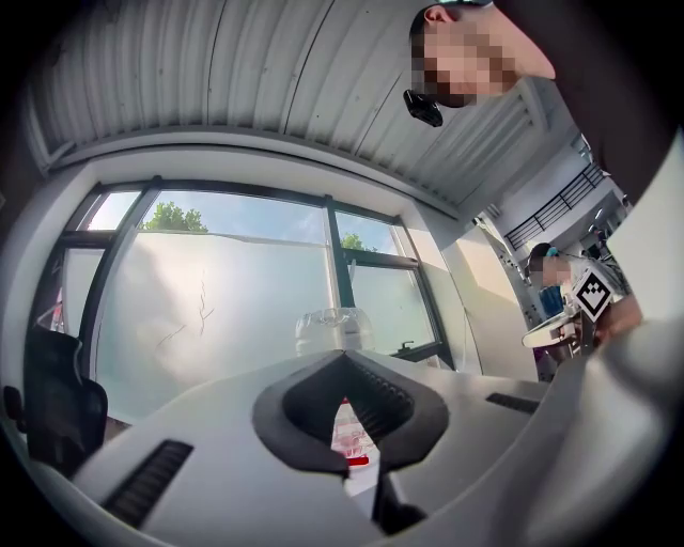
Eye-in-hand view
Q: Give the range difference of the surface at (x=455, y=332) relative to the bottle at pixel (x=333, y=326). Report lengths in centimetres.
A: 74.6 centimetres
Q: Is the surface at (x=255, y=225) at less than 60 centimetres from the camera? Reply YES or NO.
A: NO
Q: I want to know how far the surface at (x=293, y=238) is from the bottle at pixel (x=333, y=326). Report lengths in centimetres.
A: 96.2 centimetres
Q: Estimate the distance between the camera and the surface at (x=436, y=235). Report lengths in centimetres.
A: 151.7 centimetres
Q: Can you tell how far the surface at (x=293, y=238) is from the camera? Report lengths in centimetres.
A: 120.6 centimetres
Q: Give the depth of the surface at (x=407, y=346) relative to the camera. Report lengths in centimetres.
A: 111.0 centimetres
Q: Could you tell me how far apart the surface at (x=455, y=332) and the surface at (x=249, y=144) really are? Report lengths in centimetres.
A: 232.3 centimetres
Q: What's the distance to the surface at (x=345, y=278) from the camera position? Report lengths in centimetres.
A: 111.4 centimetres
